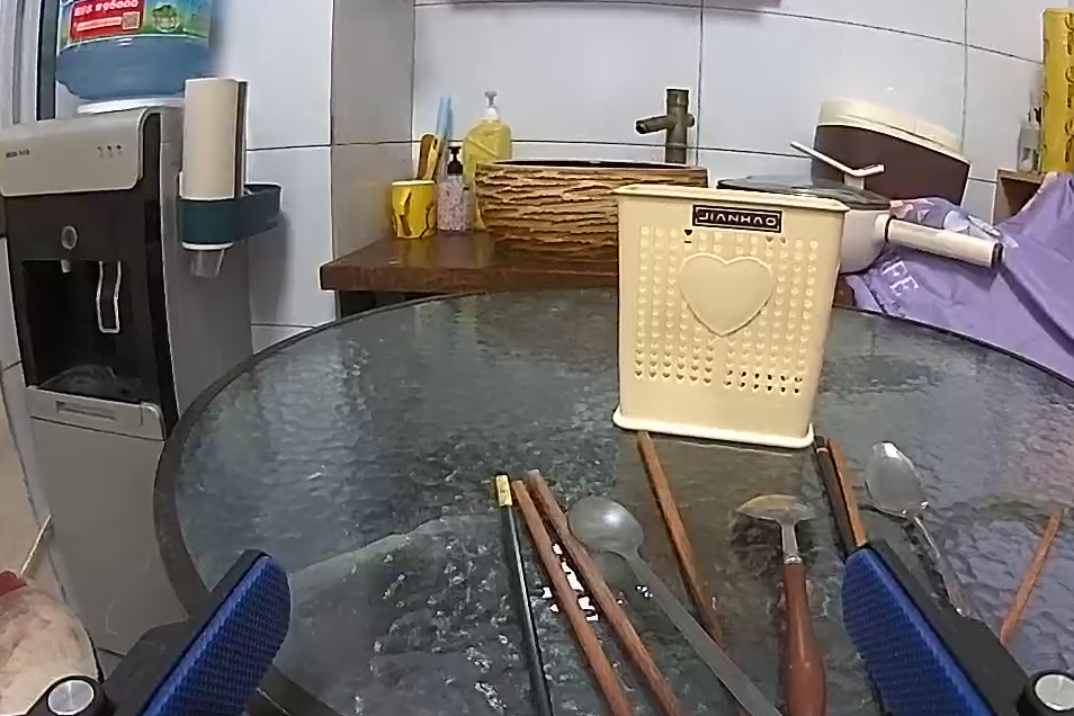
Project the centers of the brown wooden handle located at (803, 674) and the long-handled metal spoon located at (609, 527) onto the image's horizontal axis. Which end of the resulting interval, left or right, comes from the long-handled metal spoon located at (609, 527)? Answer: left
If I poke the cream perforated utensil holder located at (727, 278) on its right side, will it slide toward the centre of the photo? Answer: yes
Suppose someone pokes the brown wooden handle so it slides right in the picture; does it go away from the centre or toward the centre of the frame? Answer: away from the centre
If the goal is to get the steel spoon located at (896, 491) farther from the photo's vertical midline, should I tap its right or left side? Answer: left
